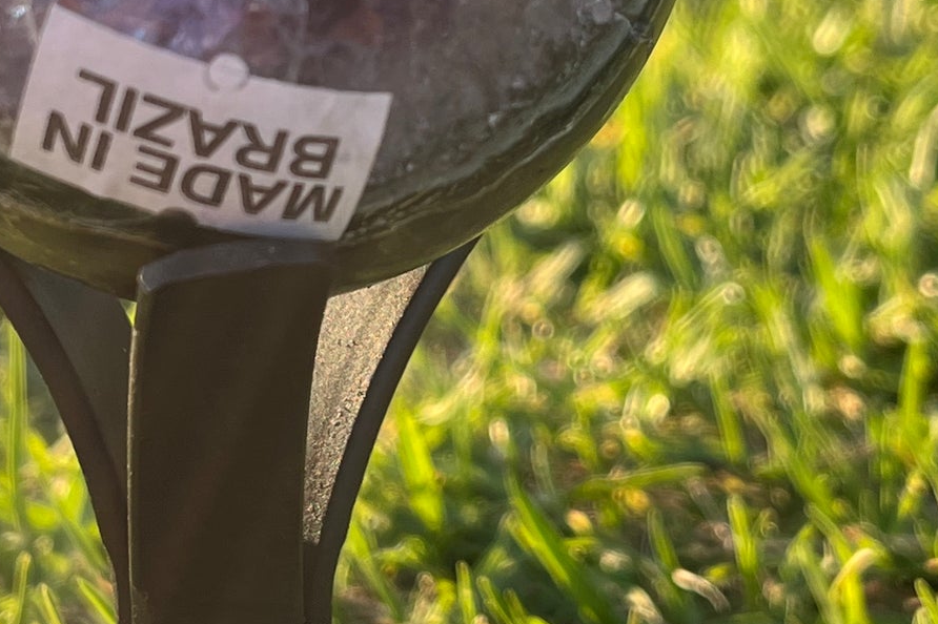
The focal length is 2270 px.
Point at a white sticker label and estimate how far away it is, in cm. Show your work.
Location: (194, 132)
Opposite edges: (23, 92), (367, 178)
Size in pixels = √((367 − 23)² + (178 − 92)²) = 355 px
Actual size ≈ 2.4 cm
Distance from the camera = focal length × actual size ÷ size in pixels = 2270 × 2.4 ÷ 355 = 15.3 cm
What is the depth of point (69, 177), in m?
0.16
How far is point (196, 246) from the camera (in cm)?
16.0
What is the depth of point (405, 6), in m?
0.16
